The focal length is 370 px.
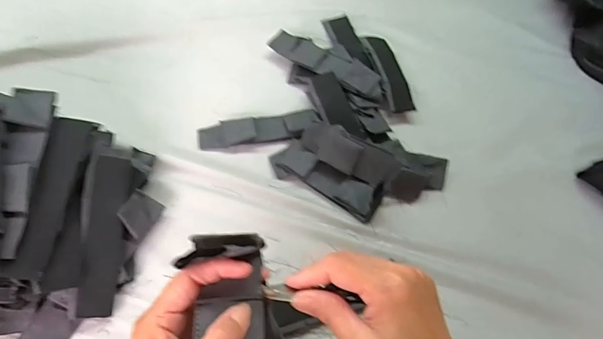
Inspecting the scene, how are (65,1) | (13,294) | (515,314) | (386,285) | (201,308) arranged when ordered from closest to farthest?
(386,285) < (201,308) < (13,294) < (515,314) < (65,1)

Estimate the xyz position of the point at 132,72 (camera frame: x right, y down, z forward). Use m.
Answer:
(-0.277, -0.159, 0.614)

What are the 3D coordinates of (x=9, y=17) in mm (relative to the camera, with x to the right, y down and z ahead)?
(-568, -296, 728)

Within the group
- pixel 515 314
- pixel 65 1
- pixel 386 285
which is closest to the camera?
pixel 386 285

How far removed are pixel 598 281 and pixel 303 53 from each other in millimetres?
521

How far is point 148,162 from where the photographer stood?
517 millimetres

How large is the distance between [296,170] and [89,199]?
25.9 centimetres

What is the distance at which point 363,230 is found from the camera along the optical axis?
0.495 meters

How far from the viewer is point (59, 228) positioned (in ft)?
1.350

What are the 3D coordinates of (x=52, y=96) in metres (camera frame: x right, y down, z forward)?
(-0.300, -0.087, 0.450)

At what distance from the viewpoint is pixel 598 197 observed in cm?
53.1

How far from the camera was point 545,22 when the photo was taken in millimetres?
749

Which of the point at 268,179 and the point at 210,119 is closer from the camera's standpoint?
the point at 268,179

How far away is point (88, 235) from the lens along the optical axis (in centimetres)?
43.2

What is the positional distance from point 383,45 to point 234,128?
31.3 cm

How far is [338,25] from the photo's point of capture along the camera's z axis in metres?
0.702

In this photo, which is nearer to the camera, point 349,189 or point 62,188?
point 62,188

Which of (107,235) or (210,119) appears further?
(210,119)

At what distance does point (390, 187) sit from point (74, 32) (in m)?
0.727

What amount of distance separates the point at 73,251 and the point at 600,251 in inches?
25.23

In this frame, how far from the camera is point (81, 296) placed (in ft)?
1.350

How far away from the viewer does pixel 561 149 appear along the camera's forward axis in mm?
567

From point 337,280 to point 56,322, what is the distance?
0.353m
